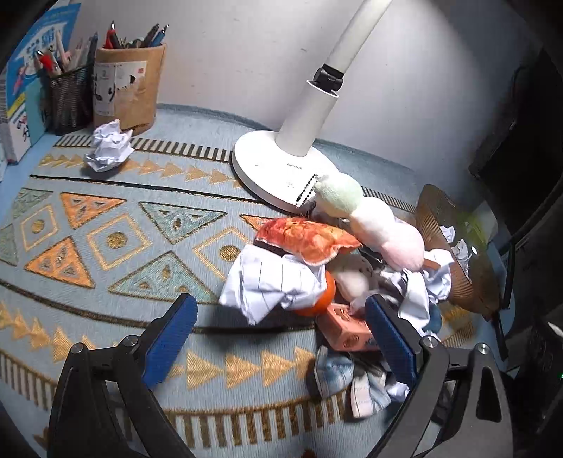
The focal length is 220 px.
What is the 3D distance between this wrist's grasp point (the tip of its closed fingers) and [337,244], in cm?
5.5

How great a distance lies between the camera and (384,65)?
237 millimetres

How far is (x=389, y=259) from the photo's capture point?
6.11 inches

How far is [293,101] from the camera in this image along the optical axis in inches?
11.56

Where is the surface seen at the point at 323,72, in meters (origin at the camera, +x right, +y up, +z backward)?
(0.052, 0.193, -0.200)

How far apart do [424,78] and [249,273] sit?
17.03 inches

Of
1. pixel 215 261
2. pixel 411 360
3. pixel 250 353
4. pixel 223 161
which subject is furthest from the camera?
pixel 223 161

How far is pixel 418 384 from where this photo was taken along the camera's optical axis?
46mm

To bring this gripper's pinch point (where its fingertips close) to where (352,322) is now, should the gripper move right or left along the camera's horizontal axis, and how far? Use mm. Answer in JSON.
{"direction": "right", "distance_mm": 55}

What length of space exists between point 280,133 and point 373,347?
0.897 feet

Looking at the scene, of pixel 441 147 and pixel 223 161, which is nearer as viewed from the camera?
pixel 223 161

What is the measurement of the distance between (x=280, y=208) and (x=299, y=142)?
0.349 feet

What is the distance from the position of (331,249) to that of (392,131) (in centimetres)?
34.7

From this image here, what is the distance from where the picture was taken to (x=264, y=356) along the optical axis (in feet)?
0.462

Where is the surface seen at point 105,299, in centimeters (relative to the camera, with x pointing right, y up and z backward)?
(-12.6, -4.6, -11.4)

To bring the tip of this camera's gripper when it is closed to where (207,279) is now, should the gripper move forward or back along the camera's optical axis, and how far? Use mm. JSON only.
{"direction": "forward", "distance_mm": 29}

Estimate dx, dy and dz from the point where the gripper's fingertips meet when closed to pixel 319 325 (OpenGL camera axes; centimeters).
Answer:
(3.3, -3.7, -3.2)

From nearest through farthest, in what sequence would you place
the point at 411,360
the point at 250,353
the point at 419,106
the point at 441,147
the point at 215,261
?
the point at 411,360 → the point at 250,353 → the point at 215,261 → the point at 419,106 → the point at 441,147

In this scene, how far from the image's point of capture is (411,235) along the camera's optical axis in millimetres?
158

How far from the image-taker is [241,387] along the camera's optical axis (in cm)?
12.1

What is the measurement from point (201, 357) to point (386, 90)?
43.5 cm

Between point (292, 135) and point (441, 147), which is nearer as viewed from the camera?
point (292, 135)

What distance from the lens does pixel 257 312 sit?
4.23 inches

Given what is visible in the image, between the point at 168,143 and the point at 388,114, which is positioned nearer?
the point at 168,143

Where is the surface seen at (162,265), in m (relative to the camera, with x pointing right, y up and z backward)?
(-0.091, -0.023, -0.150)

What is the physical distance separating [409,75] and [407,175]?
0.242m

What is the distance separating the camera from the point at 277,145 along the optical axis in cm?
28.2
